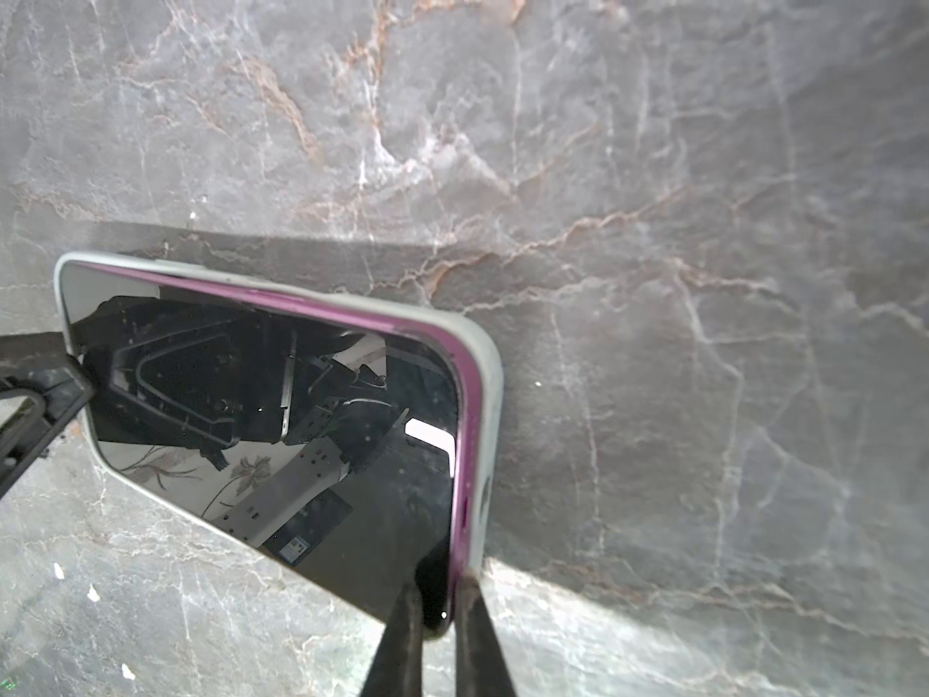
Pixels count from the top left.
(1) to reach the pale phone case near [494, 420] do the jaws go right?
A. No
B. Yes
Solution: B.
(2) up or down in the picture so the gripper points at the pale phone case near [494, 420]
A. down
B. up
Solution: B.
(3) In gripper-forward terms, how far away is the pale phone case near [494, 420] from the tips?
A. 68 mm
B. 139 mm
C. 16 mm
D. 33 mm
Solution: C.
